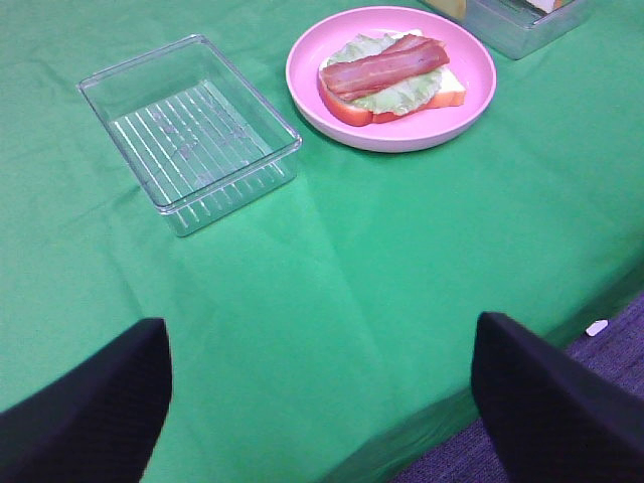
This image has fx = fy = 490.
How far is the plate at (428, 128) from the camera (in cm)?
48.8
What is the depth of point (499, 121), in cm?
50.1
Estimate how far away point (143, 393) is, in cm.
10.3
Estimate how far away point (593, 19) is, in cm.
60.0
